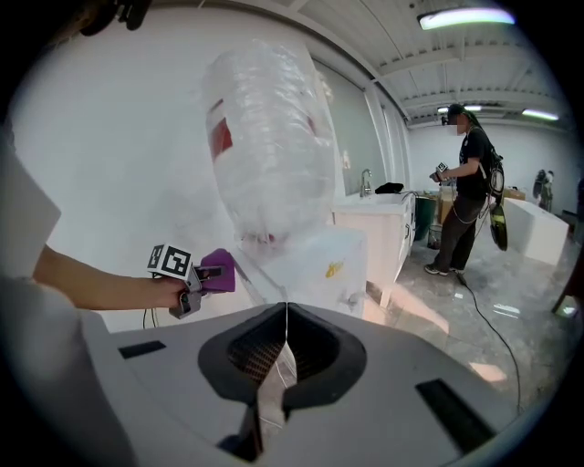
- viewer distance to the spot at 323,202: 27.6 cm
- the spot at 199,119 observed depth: 45.6 cm
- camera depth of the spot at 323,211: 28.9 cm
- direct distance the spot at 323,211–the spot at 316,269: 12.7 cm
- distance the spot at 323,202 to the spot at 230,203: 18.8 cm
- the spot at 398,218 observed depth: 68.6 cm
